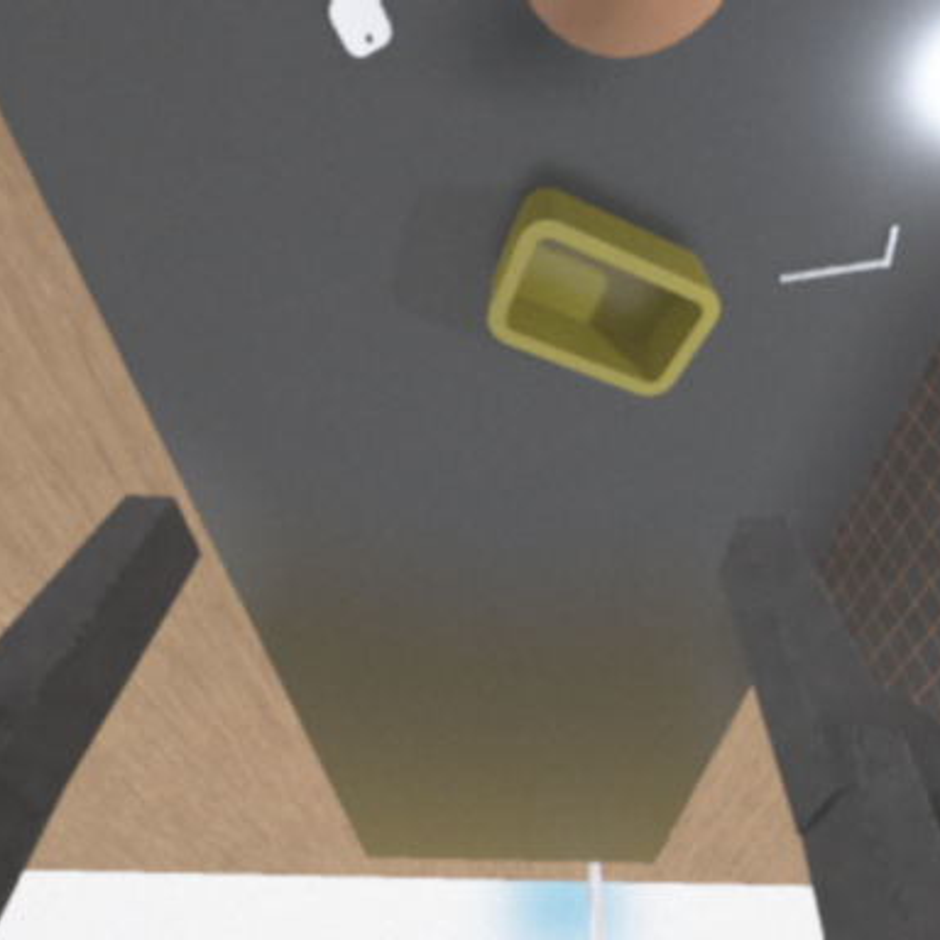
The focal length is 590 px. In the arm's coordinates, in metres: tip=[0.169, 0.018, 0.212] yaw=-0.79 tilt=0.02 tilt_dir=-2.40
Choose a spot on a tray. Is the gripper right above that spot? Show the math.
Tray: at (598, 297)
Where the gripper would land: (514, 148)
Error right in the image ≈ 0.049 m
Error up in the image ≈ -0.074 m
Image right, in the arm's axes = (cos(yaw), sin(yaw)) = (cos(-0.79), sin(-0.79)) = (0.704, -0.710)
Image up, in the arm's axes = (-sin(yaw), cos(yaw)) = (0.710, 0.704)
Move = error right × image right + error up × image up = 0.049 × (0.704, -0.710) + (-0.074) × (0.710, 0.704) = (-0.018, -0.087) m
Target = tip + move = (0.169, 0.018) + (-0.018, -0.087) = (0.151, -0.069) m
Length of the move = √((-0.018)² + (-0.087)²) = 0.089 m
Lined up (within 0.02 m)? 0.089 ≥ 0.02, so no
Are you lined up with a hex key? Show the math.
Hex key: at (848, 268)
Where the gripper would land: (514, 148)
Error right in the image ≈ 0.185 m
Error up in the image ≈ -0.051 m
Image right, in the arm's axes = (cos(yaw), sin(yaw)) = (cos(-0.79), sin(-0.79)) = (0.704, -0.710)
Image up, in the arm's axes = (-sin(yaw), cos(yaw)) = (0.710, 0.704)
Move = error right × image right + error up × image up = 0.185 × (0.704, -0.710) + (-0.051) × (0.710, 0.704) = (0.094, -0.167) m
Target = tip + move = (0.169, 0.018) + (0.094, -0.167) = (0.263, -0.149) m
Length of the move = √(0.094² + (-0.167)²) = 0.192 m
Lined up (within 0.02 m)? 0.192 ≥ 0.02, so no
